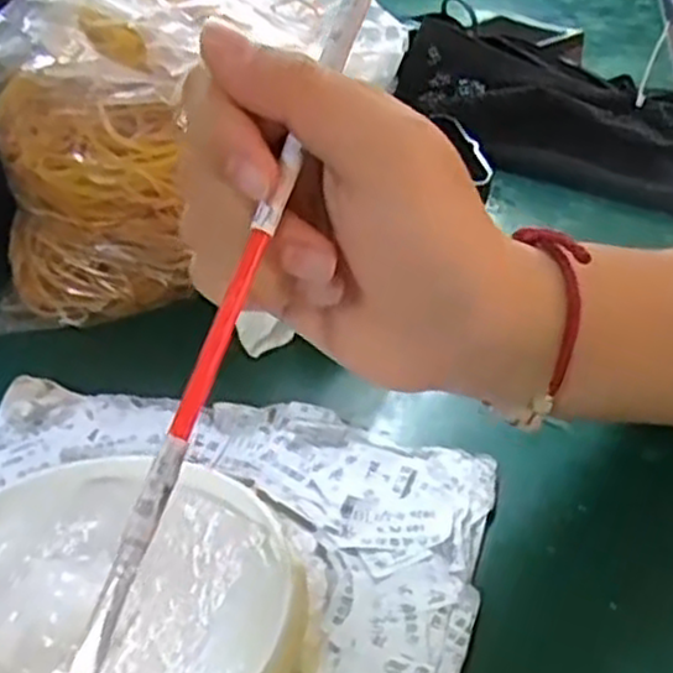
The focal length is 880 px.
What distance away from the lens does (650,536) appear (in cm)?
29.2

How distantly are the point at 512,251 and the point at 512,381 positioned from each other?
1.61 inches

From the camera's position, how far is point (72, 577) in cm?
26.1

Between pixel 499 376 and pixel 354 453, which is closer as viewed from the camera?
pixel 499 376

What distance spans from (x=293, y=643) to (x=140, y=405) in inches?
5.49

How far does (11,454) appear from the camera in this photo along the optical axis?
1.114ft

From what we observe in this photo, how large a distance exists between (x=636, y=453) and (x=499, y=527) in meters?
0.06

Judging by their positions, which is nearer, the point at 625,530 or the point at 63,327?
the point at 625,530

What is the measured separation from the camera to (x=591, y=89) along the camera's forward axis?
1.812ft

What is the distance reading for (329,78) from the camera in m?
0.22

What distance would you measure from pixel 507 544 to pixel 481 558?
0.036ft

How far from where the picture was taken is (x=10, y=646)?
24.9 centimetres

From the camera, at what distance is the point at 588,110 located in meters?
0.53

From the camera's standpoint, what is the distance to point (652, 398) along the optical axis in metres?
0.29

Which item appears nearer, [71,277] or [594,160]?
[71,277]

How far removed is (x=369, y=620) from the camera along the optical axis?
0.27 metres

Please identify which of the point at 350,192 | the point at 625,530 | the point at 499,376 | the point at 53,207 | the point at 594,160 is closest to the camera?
the point at 350,192

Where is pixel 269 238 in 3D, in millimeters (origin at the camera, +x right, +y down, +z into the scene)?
(-17, -25, 219)

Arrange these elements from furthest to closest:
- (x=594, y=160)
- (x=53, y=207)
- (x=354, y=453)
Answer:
(x=594, y=160), (x=53, y=207), (x=354, y=453)

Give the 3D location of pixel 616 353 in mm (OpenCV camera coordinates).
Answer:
(92, 5, 285)

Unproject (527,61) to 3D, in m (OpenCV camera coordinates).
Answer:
(0.129, -0.186, 0.581)

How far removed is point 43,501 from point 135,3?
0.20 m

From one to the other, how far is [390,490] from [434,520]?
20mm
